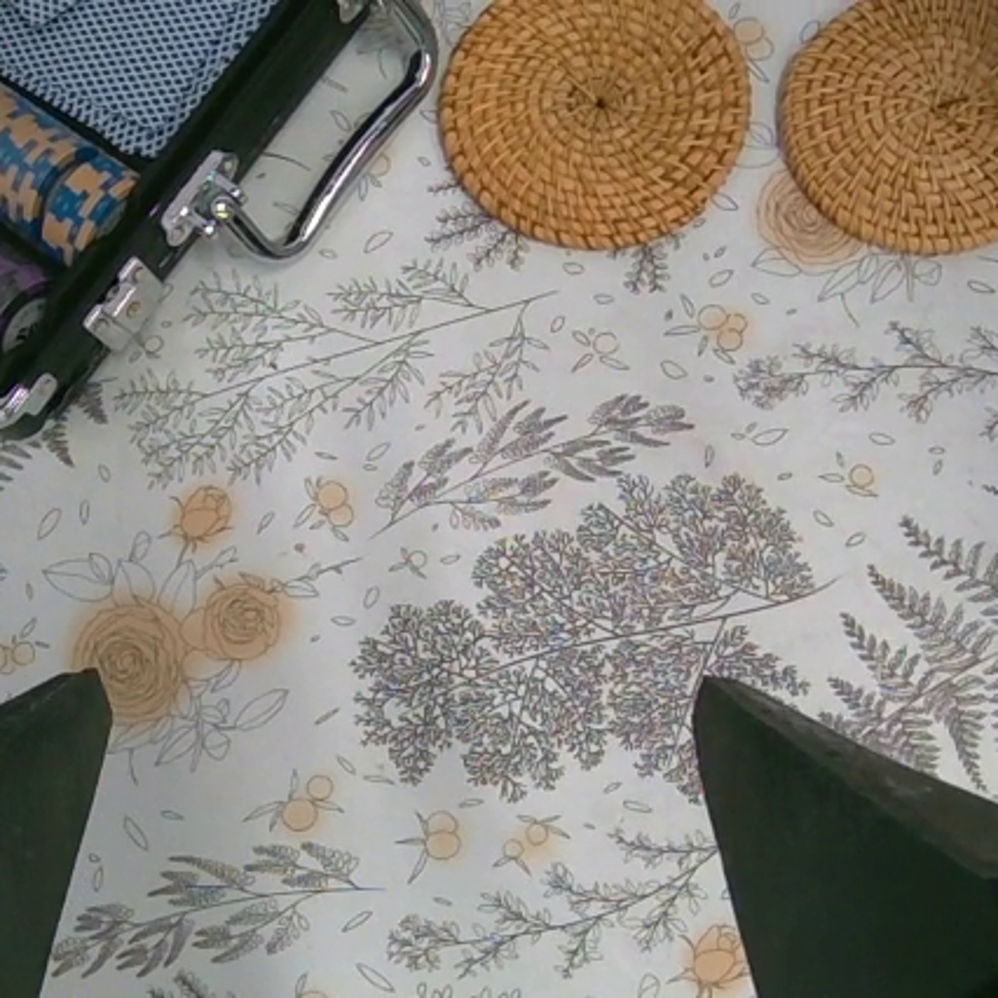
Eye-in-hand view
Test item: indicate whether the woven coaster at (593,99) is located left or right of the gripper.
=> right
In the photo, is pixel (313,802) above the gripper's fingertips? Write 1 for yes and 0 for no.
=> 0
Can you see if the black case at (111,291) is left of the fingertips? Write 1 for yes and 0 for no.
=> 1
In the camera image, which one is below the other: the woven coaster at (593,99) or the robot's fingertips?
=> the robot's fingertips
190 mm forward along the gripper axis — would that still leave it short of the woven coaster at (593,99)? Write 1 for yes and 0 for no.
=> 1
